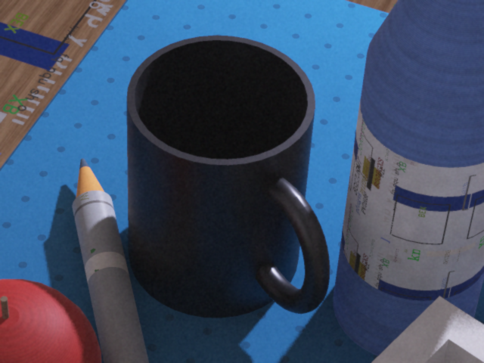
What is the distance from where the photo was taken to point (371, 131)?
563 millimetres

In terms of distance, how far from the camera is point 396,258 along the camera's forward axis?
593 mm

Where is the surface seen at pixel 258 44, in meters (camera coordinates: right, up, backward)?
(0.007, 0.056, -0.629)

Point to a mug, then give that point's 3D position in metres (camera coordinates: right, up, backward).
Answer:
(220,207), at (-0.008, -0.010, -0.599)

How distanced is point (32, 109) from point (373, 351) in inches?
52.30

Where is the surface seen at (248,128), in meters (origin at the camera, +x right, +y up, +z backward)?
(0.003, 0.023, -0.663)

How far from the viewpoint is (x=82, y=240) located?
657 mm

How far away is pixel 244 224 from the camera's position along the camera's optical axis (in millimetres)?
608

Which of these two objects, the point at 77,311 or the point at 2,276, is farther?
the point at 2,276

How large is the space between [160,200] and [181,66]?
0.204 ft

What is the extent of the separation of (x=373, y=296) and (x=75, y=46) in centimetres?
143.0

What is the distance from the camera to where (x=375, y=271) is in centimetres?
60.5

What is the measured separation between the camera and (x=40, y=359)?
557 millimetres

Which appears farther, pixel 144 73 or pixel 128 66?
pixel 128 66

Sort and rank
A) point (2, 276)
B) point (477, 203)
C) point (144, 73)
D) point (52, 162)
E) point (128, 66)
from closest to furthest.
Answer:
point (477, 203)
point (144, 73)
point (2, 276)
point (52, 162)
point (128, 66)

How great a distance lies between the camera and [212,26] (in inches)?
30.57

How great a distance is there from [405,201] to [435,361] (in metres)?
0.060

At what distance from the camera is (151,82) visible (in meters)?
0.628
